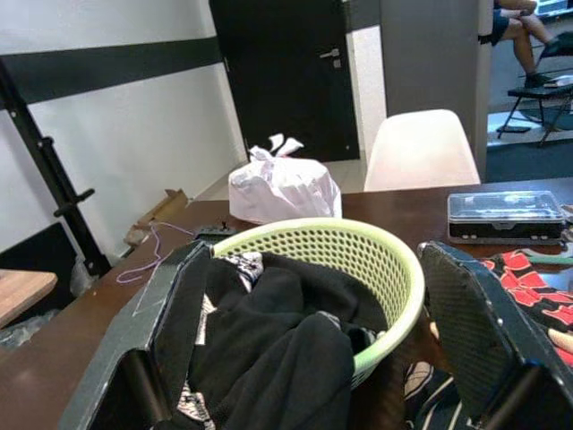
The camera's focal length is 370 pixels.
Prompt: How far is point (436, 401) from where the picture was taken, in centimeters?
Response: About 33.6 cm from the camera.

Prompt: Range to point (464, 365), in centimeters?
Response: It's roughly 8.1 cm from the lens.

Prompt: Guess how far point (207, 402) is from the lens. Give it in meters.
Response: I'd say 0.260 m.

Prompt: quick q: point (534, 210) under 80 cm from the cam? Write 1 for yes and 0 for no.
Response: 1

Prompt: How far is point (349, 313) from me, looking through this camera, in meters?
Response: Close to 0.412 m.

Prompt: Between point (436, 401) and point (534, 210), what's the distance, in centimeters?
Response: About 36.7 cm.

